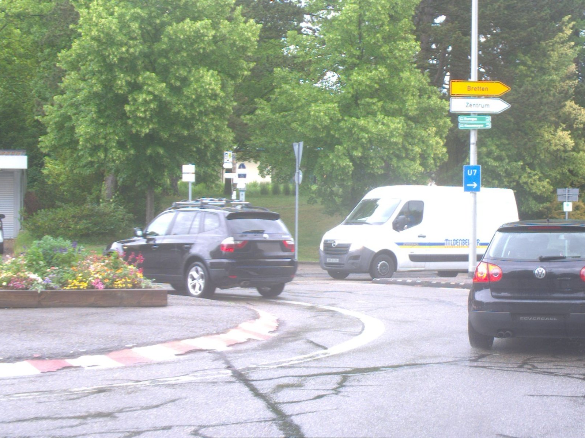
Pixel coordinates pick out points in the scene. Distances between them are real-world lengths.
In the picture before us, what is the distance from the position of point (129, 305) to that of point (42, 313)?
153 centimetres

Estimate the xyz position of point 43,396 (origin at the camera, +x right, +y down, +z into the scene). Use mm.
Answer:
(-2067, 1470, 10400)

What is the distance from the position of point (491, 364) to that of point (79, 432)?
5.36 meters

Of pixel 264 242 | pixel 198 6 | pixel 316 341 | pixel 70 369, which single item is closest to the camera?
pixel 70 369

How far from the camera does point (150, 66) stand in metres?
36.3

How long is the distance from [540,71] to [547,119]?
2.38m

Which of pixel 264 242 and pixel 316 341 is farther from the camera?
pixel 264 242

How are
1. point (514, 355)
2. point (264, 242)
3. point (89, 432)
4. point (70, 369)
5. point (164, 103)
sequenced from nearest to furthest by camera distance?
point (89, 432), point (70, 369), point (514, 355), point (264, 242), point (164, 103)

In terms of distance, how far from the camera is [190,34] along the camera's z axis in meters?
36.0

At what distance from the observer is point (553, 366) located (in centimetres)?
1263

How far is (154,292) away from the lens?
17.6 m

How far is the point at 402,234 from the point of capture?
101 feet

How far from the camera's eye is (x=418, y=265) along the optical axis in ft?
102

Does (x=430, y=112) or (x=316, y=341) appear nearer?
(x=316, y=341)

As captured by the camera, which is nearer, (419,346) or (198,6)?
(419,346)

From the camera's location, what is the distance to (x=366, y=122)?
39718 millimetres

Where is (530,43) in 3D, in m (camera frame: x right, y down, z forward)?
(8.92, -6.55, 46.95)

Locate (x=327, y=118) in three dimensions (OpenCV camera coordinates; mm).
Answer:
(1103, -3119, 39167)

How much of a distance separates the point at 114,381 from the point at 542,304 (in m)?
4.49

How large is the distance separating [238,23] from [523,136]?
1350 centimetres

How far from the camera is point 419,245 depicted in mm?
30976

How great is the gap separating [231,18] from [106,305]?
21.6 metres

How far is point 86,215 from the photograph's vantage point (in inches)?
1637
